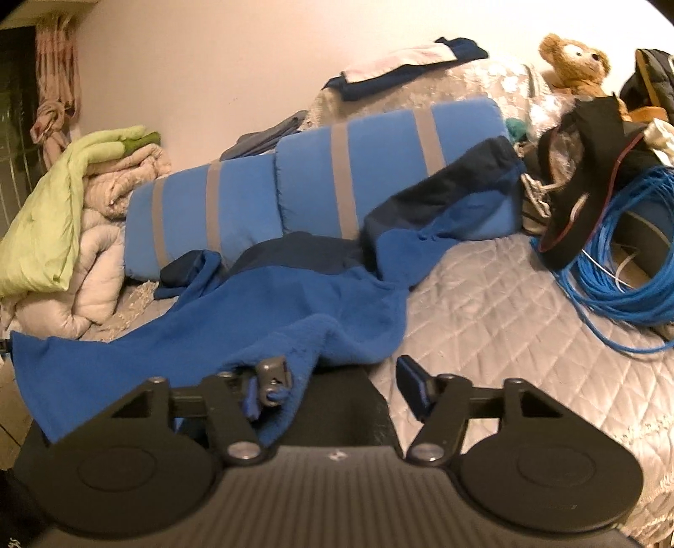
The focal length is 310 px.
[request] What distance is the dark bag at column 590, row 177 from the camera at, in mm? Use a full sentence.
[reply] The camera is separated from the dark bag at column 590, row 177 by 443 millimetres.
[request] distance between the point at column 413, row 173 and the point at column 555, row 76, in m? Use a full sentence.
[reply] The direct distance between the point at column 413, row 173 and the point at column 555, row 76 works out to 0.695 metres.
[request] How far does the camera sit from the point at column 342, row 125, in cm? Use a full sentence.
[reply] The distance between the lens and the point at column 342, row 125 is 72.4 centimetres.
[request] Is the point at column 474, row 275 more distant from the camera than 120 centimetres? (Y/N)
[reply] N.
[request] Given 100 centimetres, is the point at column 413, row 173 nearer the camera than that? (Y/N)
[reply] Y.
